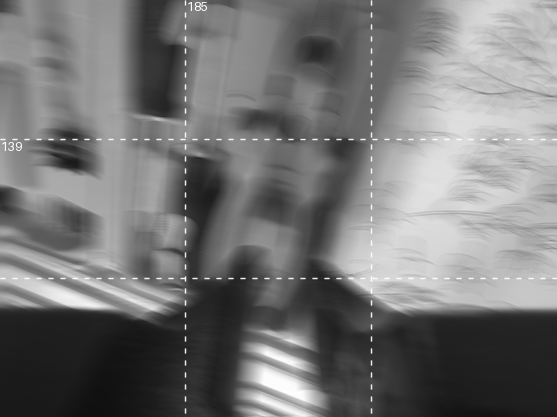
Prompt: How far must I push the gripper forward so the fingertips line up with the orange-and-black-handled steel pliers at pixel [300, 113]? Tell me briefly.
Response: 1.9 inches more.

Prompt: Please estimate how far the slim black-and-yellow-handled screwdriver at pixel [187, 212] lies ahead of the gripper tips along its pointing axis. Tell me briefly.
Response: 1.1 inches along the approach axis.

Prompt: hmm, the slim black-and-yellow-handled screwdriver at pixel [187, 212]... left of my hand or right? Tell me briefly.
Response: Left for the slim black-and-yellow-handled screwdriver at pixel [187, 212].

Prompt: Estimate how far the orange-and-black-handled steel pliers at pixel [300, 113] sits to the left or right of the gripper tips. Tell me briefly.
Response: Approximately 0.3 inches to the right.

